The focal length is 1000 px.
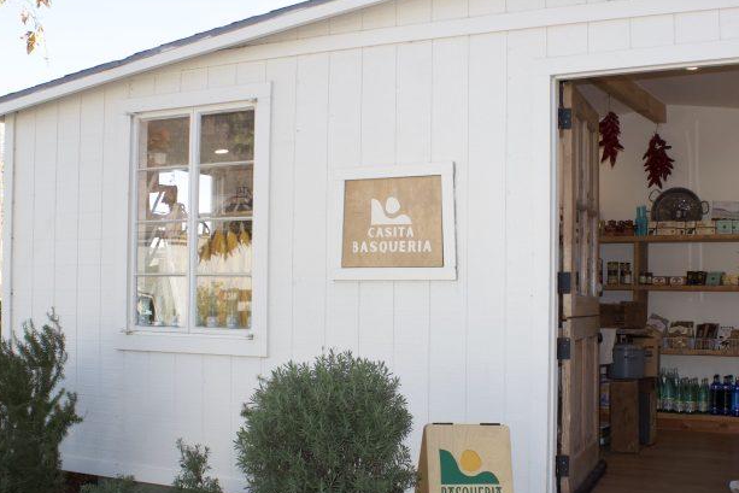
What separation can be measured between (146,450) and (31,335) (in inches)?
38.4

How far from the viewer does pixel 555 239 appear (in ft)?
16.0

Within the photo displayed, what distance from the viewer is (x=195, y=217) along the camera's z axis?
610 centimetres

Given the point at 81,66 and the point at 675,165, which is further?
the point at 675,165

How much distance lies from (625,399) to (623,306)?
4.79 ft

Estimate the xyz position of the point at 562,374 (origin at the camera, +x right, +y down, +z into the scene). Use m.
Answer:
(0.97, 0.64, 4.99)

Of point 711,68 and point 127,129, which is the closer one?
point 711,68

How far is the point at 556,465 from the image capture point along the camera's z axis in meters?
4.93

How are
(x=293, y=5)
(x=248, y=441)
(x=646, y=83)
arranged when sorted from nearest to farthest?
1. (x=248, y=441)
2. (x=293, y=5)
3. (x=646, y=83)

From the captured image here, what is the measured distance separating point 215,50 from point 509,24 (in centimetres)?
185

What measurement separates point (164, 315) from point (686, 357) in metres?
4.68

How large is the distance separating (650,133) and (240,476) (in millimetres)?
5117

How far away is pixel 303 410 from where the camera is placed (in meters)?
4.12

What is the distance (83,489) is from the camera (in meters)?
5.81

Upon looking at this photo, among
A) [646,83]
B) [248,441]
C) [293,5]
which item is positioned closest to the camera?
[248,441]

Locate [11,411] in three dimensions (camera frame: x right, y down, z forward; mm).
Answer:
(-2031, 939, 5770)

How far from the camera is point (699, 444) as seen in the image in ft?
24.2

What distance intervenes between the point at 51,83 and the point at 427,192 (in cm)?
286

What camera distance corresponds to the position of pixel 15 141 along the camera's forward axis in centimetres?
693

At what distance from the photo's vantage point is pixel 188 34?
19.7ft

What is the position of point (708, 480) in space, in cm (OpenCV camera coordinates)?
(203, 140, 590)

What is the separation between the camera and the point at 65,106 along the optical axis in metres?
6.72

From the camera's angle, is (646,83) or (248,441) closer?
(248,441)
